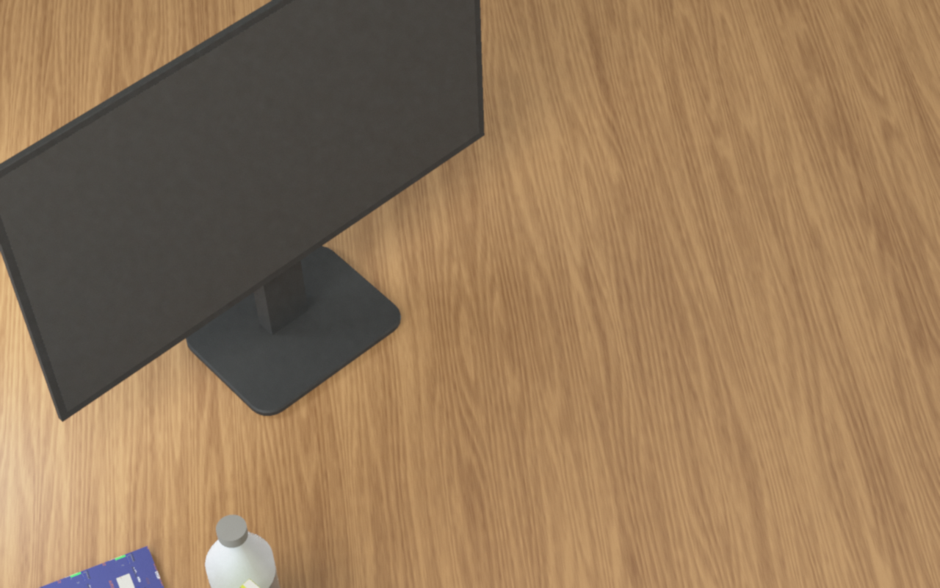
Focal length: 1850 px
Less than 0.93 metres from the camera: is that where the surface at (935, 251) is? Answer in JSON.
=> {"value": false}
Which is at a greater distance from the camera, the surface at (553, 220) or the monitor located at (237, 197)? Answer in JSON.
=> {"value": "surface at (553, 220)"}
What's the spatial distance between the surface at (553, 220) and the monitor located at (237, 197)? Measure in m. Answer in JSON.
=> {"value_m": 0.49}
How far is the surface at (817, 525) from where the picture was taken? Measure in m. Answer in JSON.
=> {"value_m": 2.02}
So how far away from us is the surface at (434, 118) in this picture? Measure in m. Answer in JSON.
=> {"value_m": 2.15}
